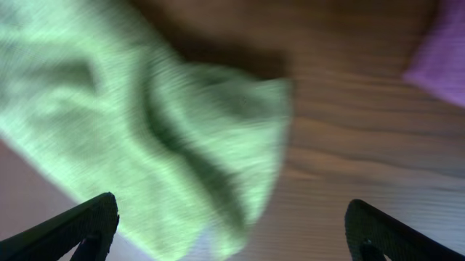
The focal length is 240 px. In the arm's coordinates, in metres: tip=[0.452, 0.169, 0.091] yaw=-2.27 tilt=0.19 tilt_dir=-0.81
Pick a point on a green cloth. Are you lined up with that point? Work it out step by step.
Green cloth: pixel (149, 127)
Going straight down, the gripper lands at: (228, 145)
Error right in the picture: about -0.063 m
Error up in the picture: about 0.014 m
Picture right, in the arm's axes = (cos(yaw), sin(yaw)) = (cos(-2.27), sin(-2.27)) = (-0.644, -0.765)
Picture up, in the arm's axes = (-sin(yaw), cos(yaw)) = (0.765, -0.644)
Move = error right * picture right + error up * picture up = -0.063 * (-0.644, -0.765) + 0.014 * (0.765, -0.644) = (0.051, 0.039) m
New position = tip + move = (0.452, 0.169) + (0.051, 0.039) = (0.503, 0.208) m
Distance to move = sqrt(0.051^2 + 0.039^2) = 0.064 m
Lined up (within 0.02 m)? 0.064 >= 0.02, so no
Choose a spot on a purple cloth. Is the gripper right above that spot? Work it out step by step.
Purple cloth: pixel (434, 72)
Going straight down, the gripper lands at: (228, 145)
Error right in the picture: about 0.150 m
Error up in the picture: about 0.057 m
Picture right, in the arm's axes = (cos(yaw), sin(yaw)) = (cos(-2.27), sin(-2.27)) = (-0.644, -0.765)
Picture up, in the arm's axes = (-sin(yaw), cos(yaw)) = (0.765, -0.644)
Move = error right * picture right + error up * picture up = 0.150 * (-0.644, -0.765) + 0.057 * (0.765, -0.644) = (-0.053, -0.151) m
New position = tip + move = (0.452, 0.169) + (-0.053, -0.151) = (0.399, 0.018) m
Distance to move = sqrt((-0.053)^2 + (-0.151)^2) = 0.160 m
Lined up (within 0.02 m)? 0.160 >= 0.02, so no
